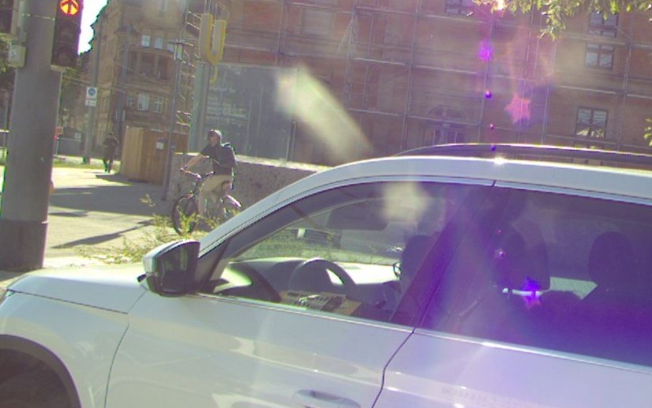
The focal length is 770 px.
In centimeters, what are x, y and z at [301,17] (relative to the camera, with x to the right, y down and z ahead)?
(-92, -775, 3455)

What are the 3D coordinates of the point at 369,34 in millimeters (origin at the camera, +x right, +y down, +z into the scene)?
(1962, -7030, 33790)

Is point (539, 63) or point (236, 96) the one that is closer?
point (236, 96)

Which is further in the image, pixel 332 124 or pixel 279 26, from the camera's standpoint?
pixel 279 26

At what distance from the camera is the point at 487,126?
1211 inches

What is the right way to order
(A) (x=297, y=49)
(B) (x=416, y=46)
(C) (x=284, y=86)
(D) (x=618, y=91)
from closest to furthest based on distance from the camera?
(C) (x=284, y=86) < (D) (x=618, y=91) < (B) (x=416, y=46) < (A) (x=297, y=49)

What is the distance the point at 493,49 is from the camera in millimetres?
31789

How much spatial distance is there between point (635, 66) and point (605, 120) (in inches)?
101

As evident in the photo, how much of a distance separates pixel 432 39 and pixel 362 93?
12.6ft

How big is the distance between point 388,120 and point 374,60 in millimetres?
2510

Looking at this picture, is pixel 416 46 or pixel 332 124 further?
pixel 416 46

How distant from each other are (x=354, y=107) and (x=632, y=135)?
1175 cm

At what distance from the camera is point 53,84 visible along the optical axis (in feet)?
32.5

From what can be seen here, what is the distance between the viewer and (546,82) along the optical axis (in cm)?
3015

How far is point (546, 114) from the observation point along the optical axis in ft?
100.0

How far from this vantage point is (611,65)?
31.5m

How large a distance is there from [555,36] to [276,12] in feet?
97.3

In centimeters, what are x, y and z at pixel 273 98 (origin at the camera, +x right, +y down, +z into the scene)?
(-154, -320, 2530)

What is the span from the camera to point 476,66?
3194 cm

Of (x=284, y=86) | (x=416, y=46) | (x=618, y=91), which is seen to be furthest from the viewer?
(x=416, y=46)

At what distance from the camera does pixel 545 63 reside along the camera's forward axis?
32.0m

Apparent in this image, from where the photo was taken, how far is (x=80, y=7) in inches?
381

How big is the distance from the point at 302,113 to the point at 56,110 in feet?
52.1
